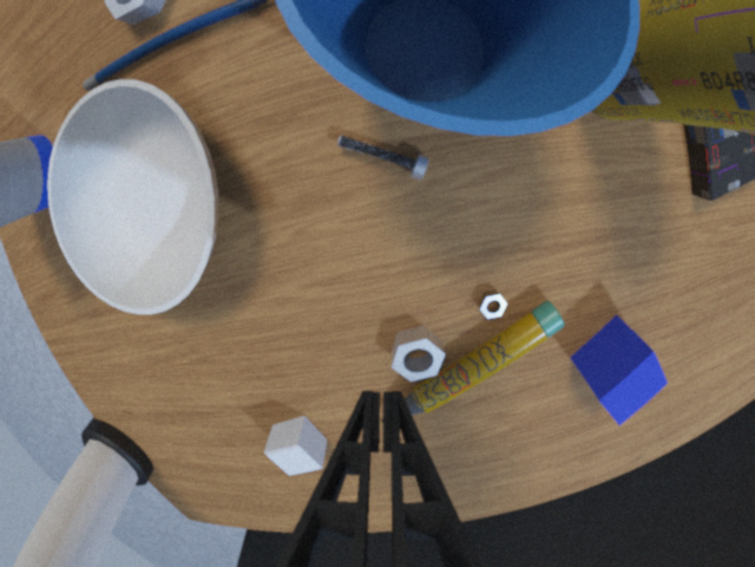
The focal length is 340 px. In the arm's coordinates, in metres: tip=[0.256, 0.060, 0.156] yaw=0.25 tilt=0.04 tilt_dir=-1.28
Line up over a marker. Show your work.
Marker: at (486, 359)
Going straight down, the gripper lands at: (382, 293)
Error right in the image ≈ 0.057 m
Error up in the image ≈ -0.033 m
Image right, in the arm's axes = (cos(yaw), sin(yaw)) = (cos(0.25), sin(0.25)) = (0.969, 0.247)
Image up, in the arm's axes = (-sin(yaw), cos(yaw)) = (-0.247, 0.969)
Move = error right × image right + error up × image up = 0.057 × (0.969, 0.247) + (-0.033) × (-0.247, 0.969) = (0.063, -0.018) m
Goal = tip + move = (0.256, 0.060) + (0.063, -0.018) = (0.319, 0.042) m
Distance to move = √(0.063² + (-0.018)²) = 0.066 m
Lined up to begin with (within 0.02 m)? 0.066 ≥ 0.02, so no
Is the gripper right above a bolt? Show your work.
Bolt: at (406, 162)
Going straight down, the gripper lands at: (382, 293)
Error right in the image ≈ 0.010 m
Error up in the image ≈ 0.067 m
Image right, in the arm's axes = (cos(yaw), sin(yaw)) = (cos(0.25), sin(0.25)) = (0.969, 0.247)
Image up, in the arm's axes = (-sin(yaw), cos(yaw)) = (-0.247, 0.969)
Move = error right × image right + error up × image up = 0.010 × (0.969, 0.247) + 0.067 × (-0.247, 0.969) = (-0.007, 0.067) m
Goal = tip + move = (0.256, 0.060) + (-0.007, 0.067) = (0.249, 0.127) m
Distance to move = √((-0.007)² + 0.067²) = 0.067 m
Lined up (within 0.02 m)? 0.067 ≥ 0.02, so no
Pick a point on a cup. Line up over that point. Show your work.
Cup: at (472, 54)
Going straight down, the gripper lands at: (382, 293)
Error right in the image ≈ 0.039 m
Error up in the image ≈ 0.118 m
Image right, in the arm's axes = (cos(yaw), sin(yaw)) = (cos(0.25), sin(0.25)) = (0.969, 0.247)
Image up, in the arm's axes = (-sin(yaw), cos(yaw)) = (-0.247, 0.969)
Move = error right × image right + error up × image up = 0.039 × (0.969, 0.247) + 0.118 × (-0.247, 0.969) = (0.009, 0.124) m
Goal = tip + move = (0.256, 0.060) + (0.009, 0.124) = (0.265, 0.184) m
Distance to move = √(0.009² + 0.124²) = 0.124 m
Lined up to begin with (within 0.02 m)? 0.124 ≥ 0.02, so no
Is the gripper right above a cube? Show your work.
Cube: at (296, 445)
Going straight down, the gripper lands at: (382, 293)
Error right in the image ≈ -0.054 m
Error up in the image ≈ -0.094 m
Image right, in the arm's axes = (cos(yaw), sin(yaw)) = (cos(0.25), sin(0.25)) = (0.969, 0.247)
Image up, in the arm's axes = (-sin(yaw), cos(yaw)) = (-0.247, 0.969)
Move = error right × image right + error up × image up = -0.054 × (0.969, 0.247) + (-0.094) × (-0.247, 0.969) = (-0.029, -0.104) m
Goal = tip + move = (0.256, 0.060) + (-0.029, -0.104) = (0.227, -0.044) m
Distance to move = √((-0.029)² + (-0.104)²) = 0.108 m
Lined up (within 0.02 m)? 0.108 ≥ 0.02, so no
